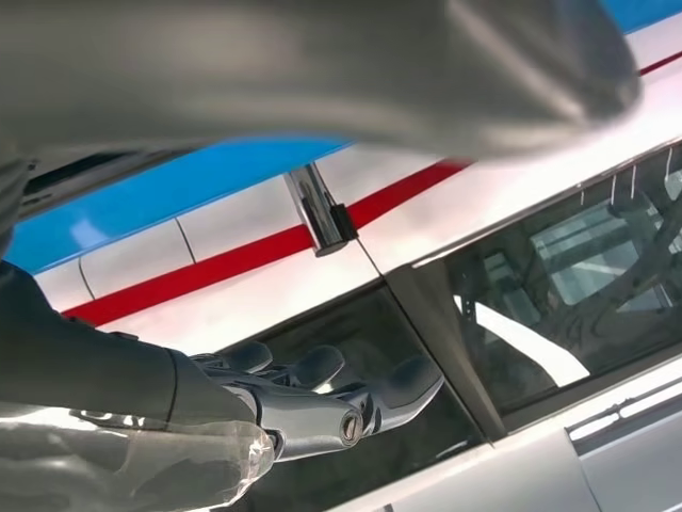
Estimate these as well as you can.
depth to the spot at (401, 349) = 1.10 m.
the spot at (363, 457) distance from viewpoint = 1.13 m.
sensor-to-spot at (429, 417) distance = 1.14 m.
